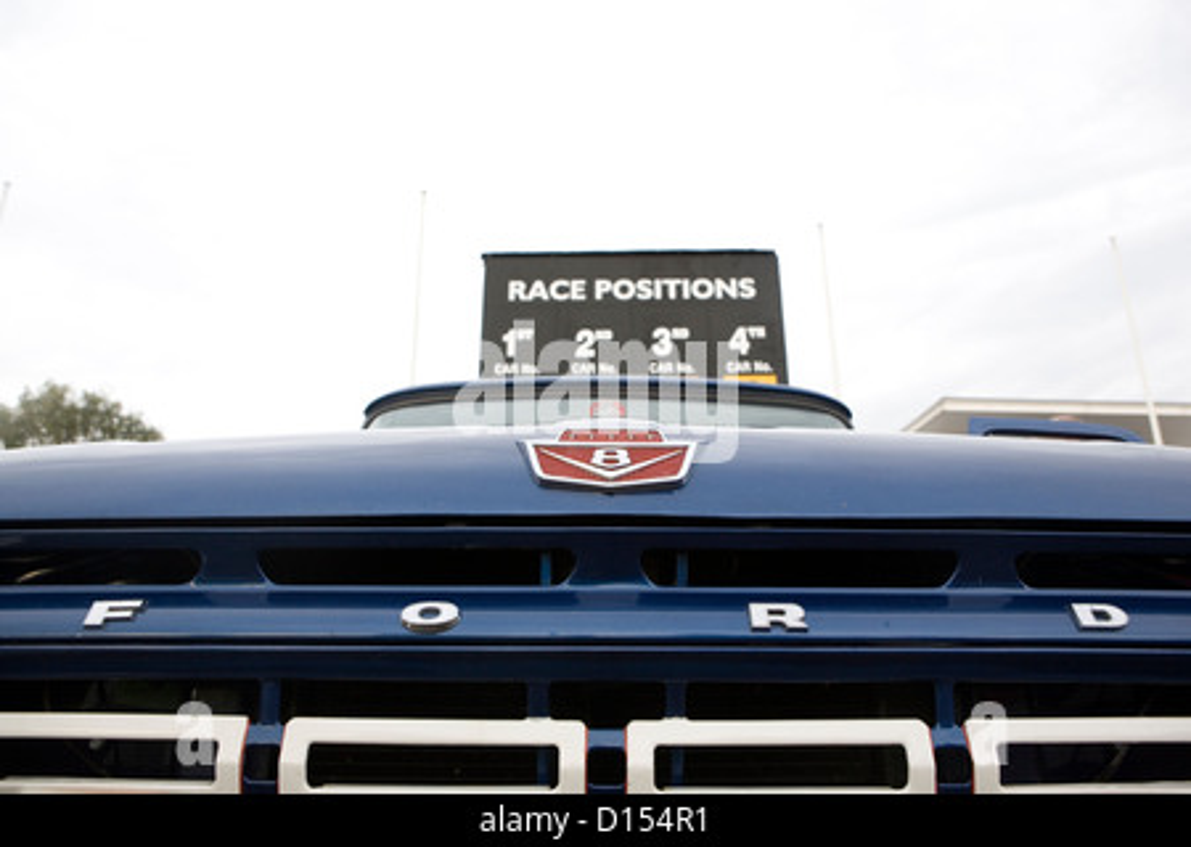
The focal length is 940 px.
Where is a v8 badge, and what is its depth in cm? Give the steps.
Pixel: (612, 456)
Endpoints: (528, 453), (692, 459)
Size in the image = sqrt((692 - 528)^2 + (459 - 453)^2) = 164 px
Physical size ≈ 20.8 cm
Depth = focal length * physical size / size in the image = 940 * 20.8 / 164 = 119.2 cm
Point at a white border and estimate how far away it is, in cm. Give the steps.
Pixel: (779, 737)
Endpoints: (625, 747), (932, 750)
Size in the image = sqrt((932 - 625)^2 + (750 - 747)^2) = 307 px
Physical size ≈ 32.9 cm
Depth = focal length * physical size / size in the image = 940 * 32.9 / 307 = 100.7 cm
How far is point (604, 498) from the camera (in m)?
1.14
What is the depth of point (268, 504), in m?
1.14
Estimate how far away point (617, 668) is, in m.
1.05
